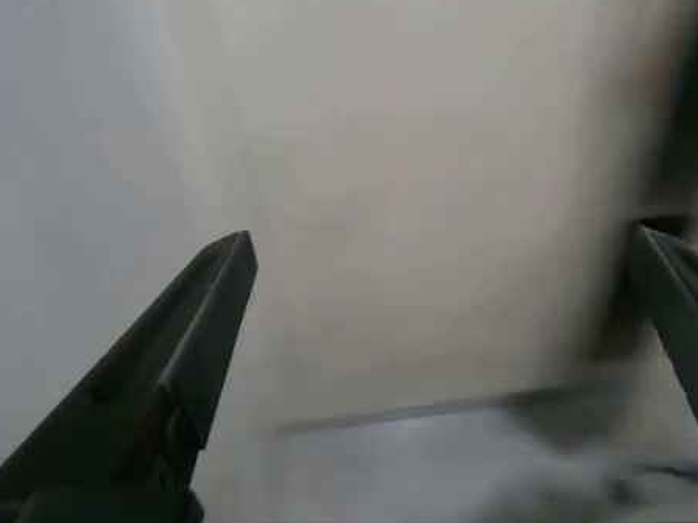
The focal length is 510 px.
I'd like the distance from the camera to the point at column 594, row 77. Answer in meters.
0.406 meters or so.
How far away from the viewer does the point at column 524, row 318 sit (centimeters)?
About 60.0 centimeters from the camera.
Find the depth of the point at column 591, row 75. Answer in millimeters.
Roughly 405 millimeters from the viewpoint.
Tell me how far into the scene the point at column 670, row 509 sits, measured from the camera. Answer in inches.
Roughly 26.9 inches from the viewpoint.
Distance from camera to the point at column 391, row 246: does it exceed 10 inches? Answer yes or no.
Yes.
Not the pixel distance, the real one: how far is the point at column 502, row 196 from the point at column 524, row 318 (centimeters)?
Roughly 19.0 centimeters.
